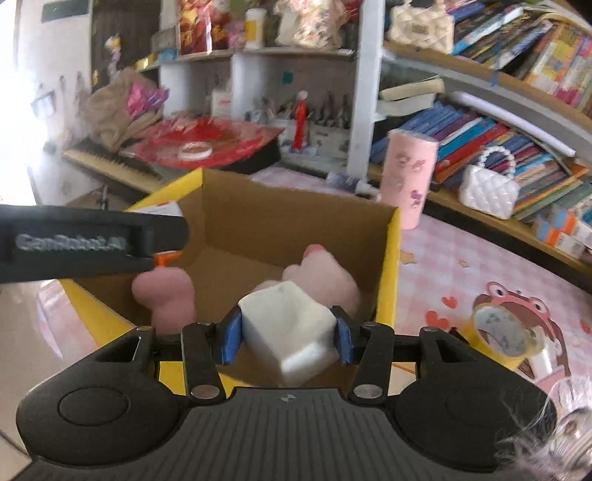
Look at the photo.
Input: Straight-line distance, the yellow tape roll located at (503, 334) to the pink checked tablecloth located at (462, 266)? Answer in a sentence.
Output: The actual distance between the yellow tape roll located at (503, 334) and the pink checked tablecloth located at (462, 266) is close to 15.4 centimetres.
Input: Quick check: how far is the yellow box located at (390, 269) from the white block located at (289, 342)? Answer in a sentence.
Output: Between the yellow box located at (390, 269) and the white block located at (289, 342), the distance is 11.3 centimetres.
Input: What distance separates point (417, 194) from the camera? Answer in a sentence.
Output: In this image, the depth of point (417, 194) is roughly 42.1 centimetres.
Input: Depth estimate for point (265, 309), please. Answer in a sentence.
Output: The distance from the camera to point (265, 309) comes out to 12.4 centimetres.
